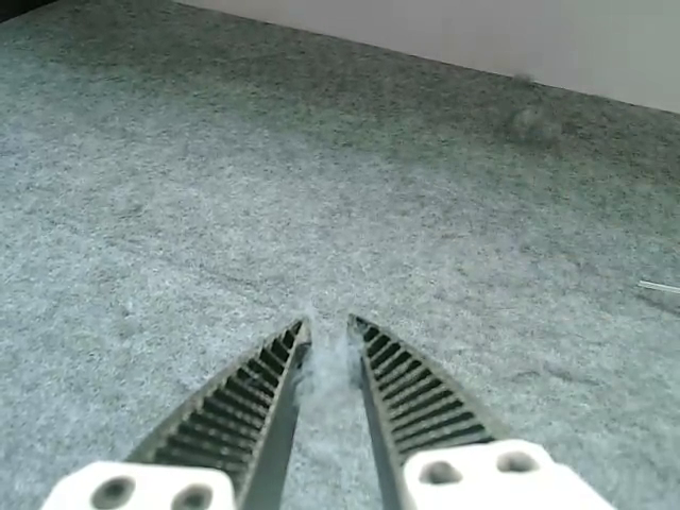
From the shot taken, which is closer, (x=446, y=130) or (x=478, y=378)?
(x=478, y=378)

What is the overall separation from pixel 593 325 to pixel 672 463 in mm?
69

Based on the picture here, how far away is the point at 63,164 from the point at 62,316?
0.124 metres

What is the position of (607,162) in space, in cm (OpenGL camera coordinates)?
(18.8, 6.6, -34.0)

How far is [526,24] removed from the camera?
392mm

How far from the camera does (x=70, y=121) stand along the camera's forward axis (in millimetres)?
339

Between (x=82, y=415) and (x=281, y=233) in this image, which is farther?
(x=281, y=233)

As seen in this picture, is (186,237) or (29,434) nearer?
(29,434)

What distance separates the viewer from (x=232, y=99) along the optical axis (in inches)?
14.59

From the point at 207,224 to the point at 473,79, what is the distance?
26.8 cm

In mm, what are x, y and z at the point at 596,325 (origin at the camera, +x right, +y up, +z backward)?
(129, -35, -243)

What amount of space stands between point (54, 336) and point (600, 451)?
0.245m

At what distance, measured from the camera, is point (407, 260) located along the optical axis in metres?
0.266

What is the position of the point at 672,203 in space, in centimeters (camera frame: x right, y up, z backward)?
(21.6, 3.4, -31.2)

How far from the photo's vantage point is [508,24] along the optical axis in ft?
1.302

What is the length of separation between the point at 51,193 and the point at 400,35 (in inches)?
12.40

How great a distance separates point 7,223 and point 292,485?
21.5 centimetres

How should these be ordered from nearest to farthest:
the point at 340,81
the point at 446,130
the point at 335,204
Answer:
the point at 335,204 → the point at 446,130 → the point at 340,81

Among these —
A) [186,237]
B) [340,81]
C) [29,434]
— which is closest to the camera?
[29,434]

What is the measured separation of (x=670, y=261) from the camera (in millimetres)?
276

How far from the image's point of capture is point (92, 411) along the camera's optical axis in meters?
0.199

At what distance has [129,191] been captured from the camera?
29.2 cm

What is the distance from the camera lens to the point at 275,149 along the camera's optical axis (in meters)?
0.330
